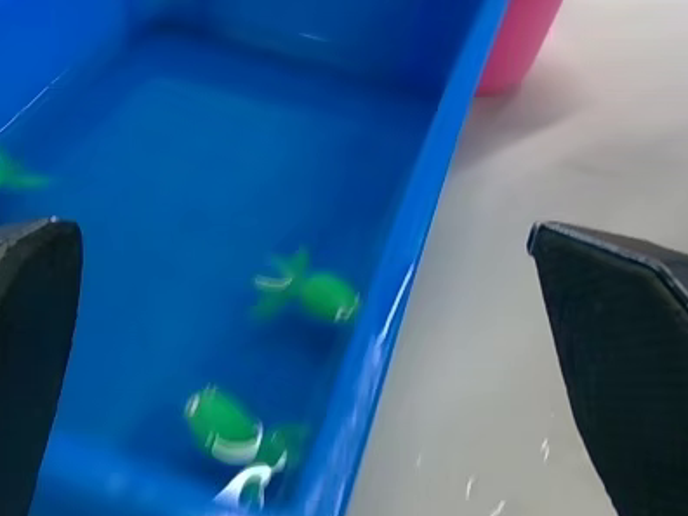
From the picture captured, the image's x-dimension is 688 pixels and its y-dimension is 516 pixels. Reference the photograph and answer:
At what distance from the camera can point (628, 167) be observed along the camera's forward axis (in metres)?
0.366

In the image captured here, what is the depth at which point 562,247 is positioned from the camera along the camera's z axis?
0.095 m

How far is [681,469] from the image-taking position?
71mm

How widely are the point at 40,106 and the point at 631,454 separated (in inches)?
11.24

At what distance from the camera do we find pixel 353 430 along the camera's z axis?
146 mm

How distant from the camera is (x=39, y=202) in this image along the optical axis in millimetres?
261

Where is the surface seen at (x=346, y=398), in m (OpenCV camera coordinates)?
(0.000, 0.031, 0.150)

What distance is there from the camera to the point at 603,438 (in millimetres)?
85

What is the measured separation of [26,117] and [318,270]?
14.8cm

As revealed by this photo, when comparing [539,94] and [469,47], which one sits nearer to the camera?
[469,47]

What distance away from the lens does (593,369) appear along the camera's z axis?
0.087 meters

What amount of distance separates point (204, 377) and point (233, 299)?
1.32 inches

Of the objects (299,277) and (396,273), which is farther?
(299,277)

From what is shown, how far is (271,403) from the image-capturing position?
208mm

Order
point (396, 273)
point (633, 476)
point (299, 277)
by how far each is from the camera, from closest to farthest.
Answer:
point (633, 476), point (396, 273), point (299, 277)

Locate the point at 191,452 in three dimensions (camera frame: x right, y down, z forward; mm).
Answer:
(-45, 57, 193)

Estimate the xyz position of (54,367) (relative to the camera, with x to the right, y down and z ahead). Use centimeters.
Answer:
(-3.7, 1.4, 8.2)

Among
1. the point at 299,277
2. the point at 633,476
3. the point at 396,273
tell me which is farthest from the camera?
the point at 299,277

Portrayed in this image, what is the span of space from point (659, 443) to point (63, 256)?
73mm

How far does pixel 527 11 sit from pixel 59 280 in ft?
1.012

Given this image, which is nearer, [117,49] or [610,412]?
[610,412]

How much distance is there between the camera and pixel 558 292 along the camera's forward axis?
0.316 ft
